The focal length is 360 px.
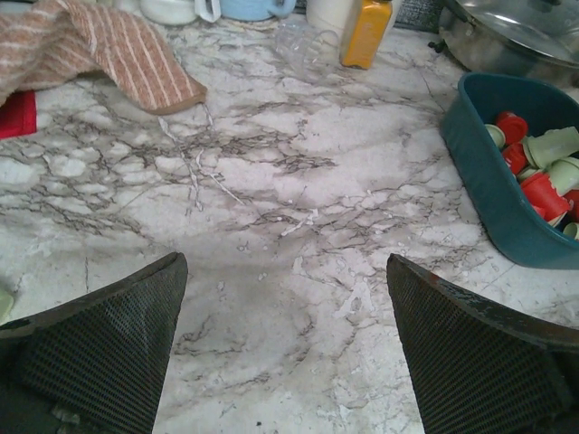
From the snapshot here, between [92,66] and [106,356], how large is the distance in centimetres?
35.4

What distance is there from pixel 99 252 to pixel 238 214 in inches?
4.55

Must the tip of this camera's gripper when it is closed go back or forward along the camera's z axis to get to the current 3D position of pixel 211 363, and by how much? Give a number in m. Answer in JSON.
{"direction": "forward", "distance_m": 0.095}

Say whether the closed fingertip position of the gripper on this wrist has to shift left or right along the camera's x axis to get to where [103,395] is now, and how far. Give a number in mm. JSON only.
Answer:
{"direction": "left", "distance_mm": 38}

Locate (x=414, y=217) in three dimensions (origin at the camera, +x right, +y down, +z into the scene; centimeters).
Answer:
(12.7, -0.1, 35.7)

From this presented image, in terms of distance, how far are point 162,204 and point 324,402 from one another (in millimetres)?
205

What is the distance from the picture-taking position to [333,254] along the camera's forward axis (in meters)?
0.314

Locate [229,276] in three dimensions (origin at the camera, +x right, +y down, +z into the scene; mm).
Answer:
(-48, 46, 284)

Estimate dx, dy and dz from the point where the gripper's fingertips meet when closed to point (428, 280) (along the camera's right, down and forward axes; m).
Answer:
(0.050, 0.002, -0.039)

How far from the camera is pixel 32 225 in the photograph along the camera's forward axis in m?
0.276

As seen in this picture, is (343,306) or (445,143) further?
(445,143)

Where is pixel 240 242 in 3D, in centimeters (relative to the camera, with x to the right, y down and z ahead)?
(-4.2, 2.1, 30.3)

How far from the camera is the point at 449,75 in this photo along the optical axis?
20.93 inches

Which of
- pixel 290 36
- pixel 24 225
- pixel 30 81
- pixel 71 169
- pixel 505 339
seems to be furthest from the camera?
pixel 290 36

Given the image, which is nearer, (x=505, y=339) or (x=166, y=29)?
(x=505, y=339)

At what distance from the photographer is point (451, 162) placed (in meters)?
0.417

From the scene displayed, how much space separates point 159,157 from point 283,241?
14.5 centimetres

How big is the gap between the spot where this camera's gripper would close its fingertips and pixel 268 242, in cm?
15.9

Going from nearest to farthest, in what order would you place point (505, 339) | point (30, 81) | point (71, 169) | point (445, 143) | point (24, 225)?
point (505, 339)
point (24, 225)
point (71, 169)
point (30, 81)
point (445, 143)

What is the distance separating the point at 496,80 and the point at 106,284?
475 millimetres

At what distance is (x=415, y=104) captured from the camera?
47.1 centimetres

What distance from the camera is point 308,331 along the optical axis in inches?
10.66

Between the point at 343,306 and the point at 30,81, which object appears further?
the point at 30,81

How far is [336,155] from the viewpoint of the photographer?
386mm

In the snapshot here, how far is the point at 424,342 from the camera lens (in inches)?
4.30

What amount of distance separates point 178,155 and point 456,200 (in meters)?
0.295

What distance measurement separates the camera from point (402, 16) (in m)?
0.632
